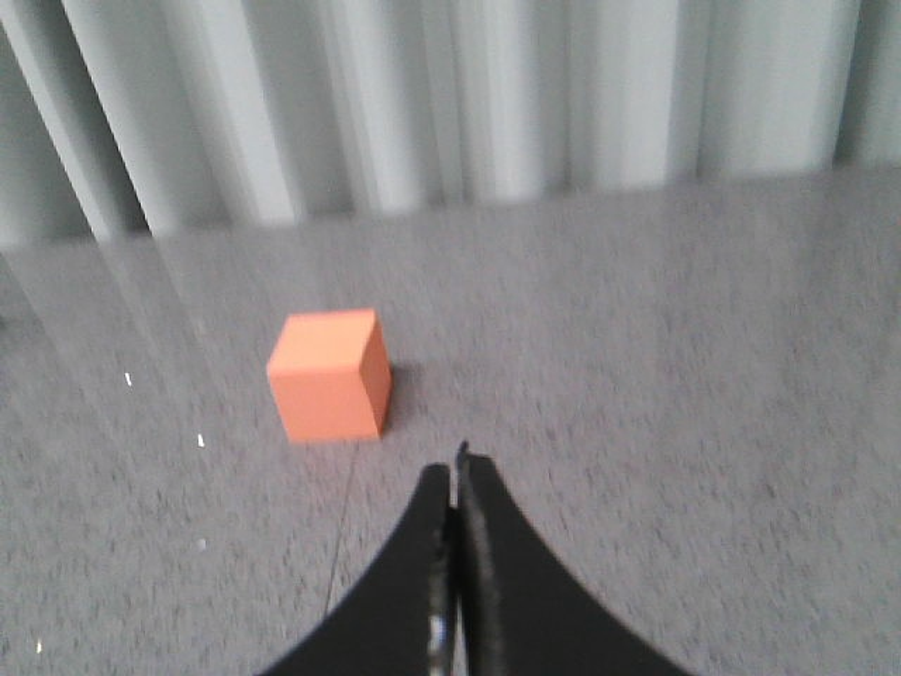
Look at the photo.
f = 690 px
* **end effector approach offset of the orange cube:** 28.6cm
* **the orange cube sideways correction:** left 7.6cm
